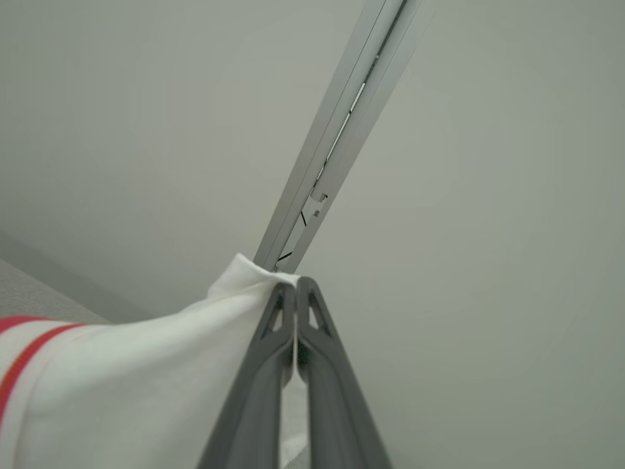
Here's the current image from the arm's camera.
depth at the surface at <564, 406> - 47 cm
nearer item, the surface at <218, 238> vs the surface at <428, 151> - the surface at <428, 151>
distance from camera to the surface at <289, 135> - 45 cm
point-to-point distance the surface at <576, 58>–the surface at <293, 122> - 32 cm
